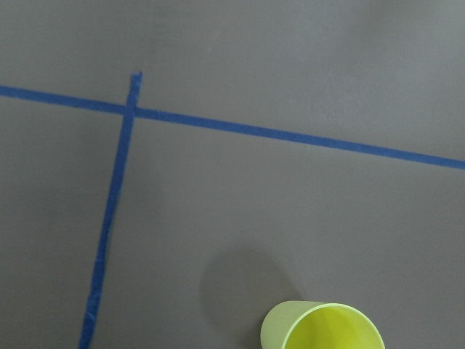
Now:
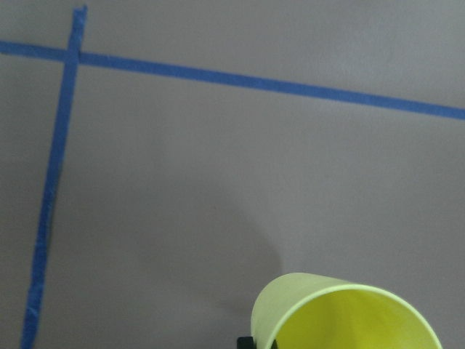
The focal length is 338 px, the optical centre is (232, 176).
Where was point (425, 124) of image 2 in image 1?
[402, 167]
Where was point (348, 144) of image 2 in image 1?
[344, 183]
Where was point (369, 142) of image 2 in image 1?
[360, 181]
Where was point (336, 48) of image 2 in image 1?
[334, 107]
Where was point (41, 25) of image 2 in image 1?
[105, 85]
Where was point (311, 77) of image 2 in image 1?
[315, 129]
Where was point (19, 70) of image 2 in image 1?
[88, 121]
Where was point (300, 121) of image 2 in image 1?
[307, 164]
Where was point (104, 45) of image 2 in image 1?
[155, 102]
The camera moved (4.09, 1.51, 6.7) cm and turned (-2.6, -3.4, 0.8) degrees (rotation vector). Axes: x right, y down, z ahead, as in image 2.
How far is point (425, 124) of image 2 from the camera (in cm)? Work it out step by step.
In image 1: (402, 167)
Lens distortion: small
Without the rotation = (402, 167) rotated by (2.6, 3.4, -0.8) degrees = (428, 148)
Shift in y = 148 − 124 = 24 px
Pixels from centre = 148 − 176 = -28 px
Depth = (focal length × move down − pixels from centre × move ahead) ÷ shift = (338 × 1.51 − (-28) × 6.7) ÷ 24 = (510.38 − (-187.6)) ÷ 24 = 697.98 ÷ 24 = 29.1 cm
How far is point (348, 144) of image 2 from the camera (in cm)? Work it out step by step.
In image 1: (344, 183)
Lens distortion: small
Without the rotation = (344, 183) rotated by (2.6, 3.4, -0.8) degrees = (367, 166)
Shift in y = 166 − 144 = 22 px
Pixels from centre = 166 − 176 = -10 px
Depth = (focal length × move down − pixels from centre × move ahead) ÷ shift = (338 × 1.51 − (-10) × 6.7) ÷ 22 = (510.38 − (-67)) ÷ 22 = 577.38 ÷ 22 = 26.2 cm
